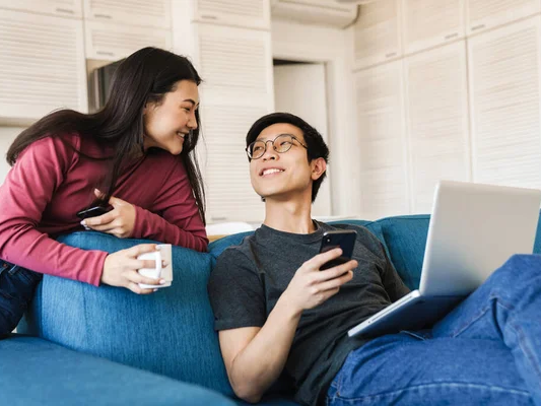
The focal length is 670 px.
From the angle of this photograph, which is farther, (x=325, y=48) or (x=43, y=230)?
(x=325, y=48)

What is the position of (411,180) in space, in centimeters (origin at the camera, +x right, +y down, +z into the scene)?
(120, -20, 575)

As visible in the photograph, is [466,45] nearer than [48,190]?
No

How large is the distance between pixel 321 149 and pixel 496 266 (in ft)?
2.33

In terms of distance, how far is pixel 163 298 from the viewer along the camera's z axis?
157cm

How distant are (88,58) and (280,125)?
307 centimetres

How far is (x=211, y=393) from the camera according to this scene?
1035 millimetres

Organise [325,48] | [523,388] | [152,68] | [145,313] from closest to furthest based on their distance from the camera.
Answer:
[523,388] → [145,313] → [152,68] → [325,48]

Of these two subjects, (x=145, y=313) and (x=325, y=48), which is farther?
(x=325, y=48)

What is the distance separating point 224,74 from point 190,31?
0.41m

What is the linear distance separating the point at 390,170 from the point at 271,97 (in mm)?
1315

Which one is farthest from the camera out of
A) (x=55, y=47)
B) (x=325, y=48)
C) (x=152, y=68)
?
(x=325, y=48)

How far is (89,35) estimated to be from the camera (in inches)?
185

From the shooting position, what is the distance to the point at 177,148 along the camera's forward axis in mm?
1899

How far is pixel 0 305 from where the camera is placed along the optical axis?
1.63m

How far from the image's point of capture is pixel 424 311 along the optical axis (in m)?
1.52

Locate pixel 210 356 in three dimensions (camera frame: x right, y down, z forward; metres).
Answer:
(-0.14, 0.37, 1.61)

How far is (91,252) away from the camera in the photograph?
4.87ft

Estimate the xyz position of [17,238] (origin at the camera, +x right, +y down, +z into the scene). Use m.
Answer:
(-0.57, 0.08, 1.51)

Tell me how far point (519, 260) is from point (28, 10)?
3.98 metres

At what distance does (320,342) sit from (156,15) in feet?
12.9

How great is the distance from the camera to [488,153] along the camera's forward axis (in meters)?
5.11

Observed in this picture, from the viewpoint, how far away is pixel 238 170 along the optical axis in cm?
524
